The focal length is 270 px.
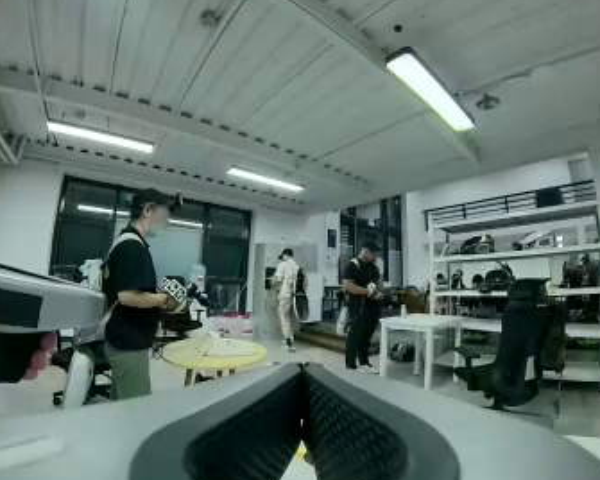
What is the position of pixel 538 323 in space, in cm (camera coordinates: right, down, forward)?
(154.0, 54.8, 136.9)

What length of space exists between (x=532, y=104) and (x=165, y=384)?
476.0 cm

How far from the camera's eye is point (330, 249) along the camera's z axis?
5958 mm

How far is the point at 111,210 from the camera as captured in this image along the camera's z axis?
4.203 meters

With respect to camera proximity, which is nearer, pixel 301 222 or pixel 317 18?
pixel 317 18

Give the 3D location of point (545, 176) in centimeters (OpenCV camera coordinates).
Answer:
(660.5, -170.2, 565.6)

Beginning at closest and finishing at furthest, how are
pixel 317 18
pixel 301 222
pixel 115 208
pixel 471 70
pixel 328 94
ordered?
pixel 317 18 < pixel 471 70 < pixel 328 94 < pixel 115 208 < pixel 301 222

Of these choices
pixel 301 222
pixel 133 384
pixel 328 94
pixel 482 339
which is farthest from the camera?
pixel 301 222

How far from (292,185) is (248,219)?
1948 millimetres

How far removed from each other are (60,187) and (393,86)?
508.2cm

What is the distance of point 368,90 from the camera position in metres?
2.324

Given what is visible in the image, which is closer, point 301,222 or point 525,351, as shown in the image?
point 525,351

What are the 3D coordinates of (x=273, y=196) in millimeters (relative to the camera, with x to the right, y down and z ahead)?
(-554, -903, 5498)

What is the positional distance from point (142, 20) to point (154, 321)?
6.852 feet

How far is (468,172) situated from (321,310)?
383.9 cm

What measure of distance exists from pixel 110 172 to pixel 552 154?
21.630 ft

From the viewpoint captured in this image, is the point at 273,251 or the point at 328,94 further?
the point at 273,251

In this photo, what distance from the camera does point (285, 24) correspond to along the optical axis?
5.363 ft

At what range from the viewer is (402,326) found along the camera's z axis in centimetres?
246.0

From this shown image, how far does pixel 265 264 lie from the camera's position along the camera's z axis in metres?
5.004

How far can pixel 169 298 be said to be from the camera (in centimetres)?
129.0

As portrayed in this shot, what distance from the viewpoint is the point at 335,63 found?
2010 millimetres

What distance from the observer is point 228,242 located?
17.592 ft
